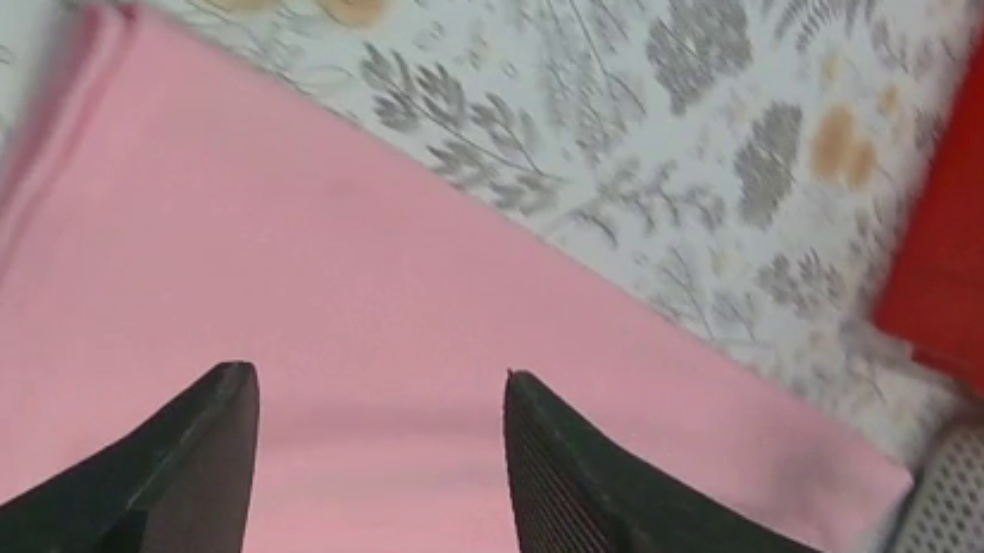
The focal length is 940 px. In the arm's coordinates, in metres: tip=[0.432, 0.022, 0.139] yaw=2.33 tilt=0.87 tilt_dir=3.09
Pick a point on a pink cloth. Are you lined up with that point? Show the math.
Pink cloth: pixel (179, 218)
Spot straight below the gripper: (67, 226)
Error right in the image ≈ 0.031 m
Error up in the image ≈ -0.003 m
Image right, in the arm's axes = (cos(yaw), sin(yaw)) = (cos(2.33), sin(2.33)) = (-0.688, 0.725)
Image up, in the arm's axes = (-sin(yaw), cos(yaw)) = (-0.725, -0.688)
Move = error right × image right + error up × image up = 0.031 × (-0.688, 0.725) + (-0.003) × (-0.725, -0.688) = (-0.019, 0.025) m
Target = tip + move = (0.432, 0.022) + (-0.019, 0.025) = (0.413, 0.047) m
Length of the move = √((-0.019)² + 0.025²) = 0.031 m
Lined up (within 0.02 m)? 0.031 ≥ 0.02, so no
